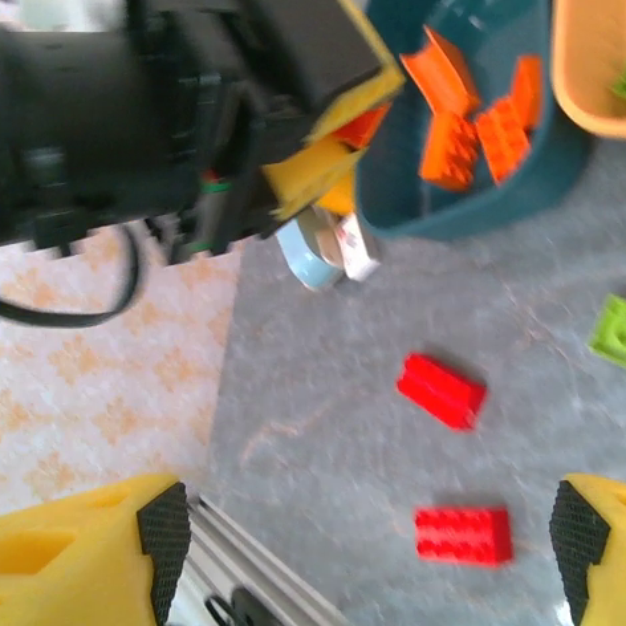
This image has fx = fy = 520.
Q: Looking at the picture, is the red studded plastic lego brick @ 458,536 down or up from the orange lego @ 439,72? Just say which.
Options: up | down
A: down
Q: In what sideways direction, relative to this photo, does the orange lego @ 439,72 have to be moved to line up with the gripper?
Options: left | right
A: left
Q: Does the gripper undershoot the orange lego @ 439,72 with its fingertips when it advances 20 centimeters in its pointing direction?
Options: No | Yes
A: Yes
